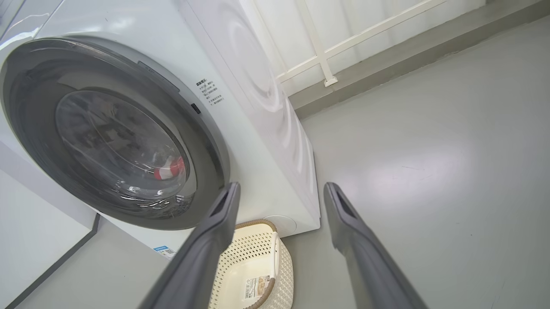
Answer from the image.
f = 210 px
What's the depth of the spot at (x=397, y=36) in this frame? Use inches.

44.6

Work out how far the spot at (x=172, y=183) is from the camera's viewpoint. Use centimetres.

56.1

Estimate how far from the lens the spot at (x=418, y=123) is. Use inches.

28.8

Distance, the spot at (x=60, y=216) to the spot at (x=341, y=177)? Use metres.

1.944

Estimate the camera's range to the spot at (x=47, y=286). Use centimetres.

129.0

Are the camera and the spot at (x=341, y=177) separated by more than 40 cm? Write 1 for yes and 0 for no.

1

